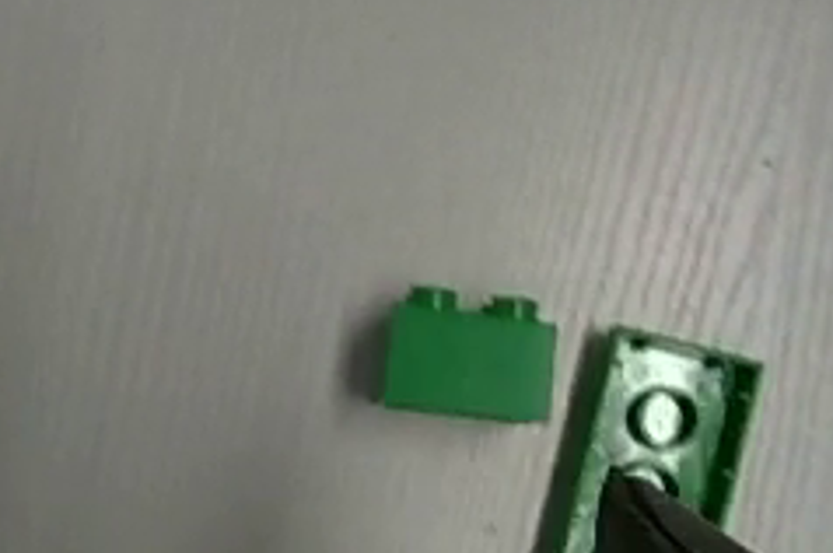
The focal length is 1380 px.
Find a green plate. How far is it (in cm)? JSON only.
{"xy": [659, 418], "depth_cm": 28.7}
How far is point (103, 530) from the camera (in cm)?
28.7
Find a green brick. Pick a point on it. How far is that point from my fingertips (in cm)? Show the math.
Where the fingertips would meet: at (271, 509), depth ≈ 14.9 cm
Green brick: at (467, 358), depth ≈ 25.9 cm
Ahead = object depth − fingertip depth = 25.9 − 14.9 = 11.0 cm
Right of the fingertips ≈ 3.2 cm
Down from the fingertips ≈ -1.6 cm
Straight-line distance = √(ahead² + right² + down²) = √(11.0² + 3.2² + (-1.6)²) = 11.6 cm
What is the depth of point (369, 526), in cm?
28.8
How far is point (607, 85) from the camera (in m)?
0.293
